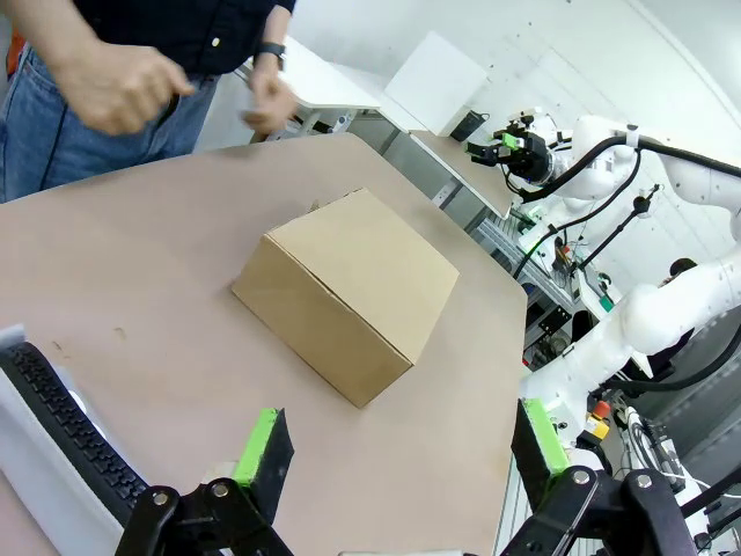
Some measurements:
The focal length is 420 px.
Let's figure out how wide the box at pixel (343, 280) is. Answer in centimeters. 17.5 cm
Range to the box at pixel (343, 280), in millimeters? 389 mm
